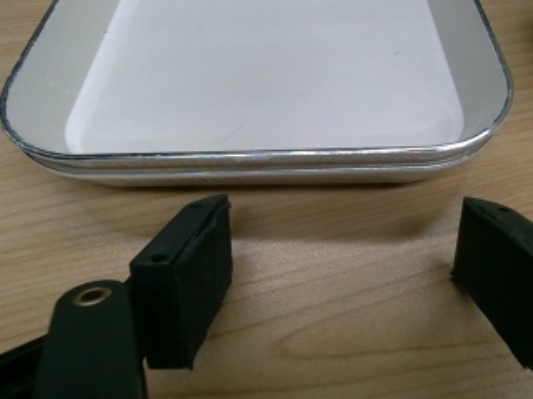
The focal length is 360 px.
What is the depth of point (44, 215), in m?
0.11
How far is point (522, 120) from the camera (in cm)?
13.6
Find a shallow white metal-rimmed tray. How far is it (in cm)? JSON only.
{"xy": [169, 92], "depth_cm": 13.5}
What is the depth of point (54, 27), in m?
0.13
